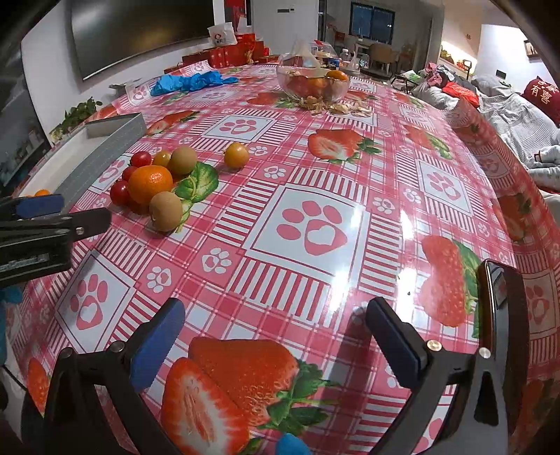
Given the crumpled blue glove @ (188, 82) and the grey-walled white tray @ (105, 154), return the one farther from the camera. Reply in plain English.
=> Of the two, the crumpled blue glove @ (188, 82) and the grey-walled white tray @ (105, 154), the farther is the crumpled blue glove.
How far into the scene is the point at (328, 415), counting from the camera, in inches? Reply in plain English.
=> The distance from the camera to the point at (328, 415) is 3.1 inches.
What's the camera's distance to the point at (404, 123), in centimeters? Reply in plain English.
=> The point at (404, 123) lies at roughly 27.4 centimeters from the camera.
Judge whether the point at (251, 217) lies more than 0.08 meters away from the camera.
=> yes
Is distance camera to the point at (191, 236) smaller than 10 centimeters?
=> no
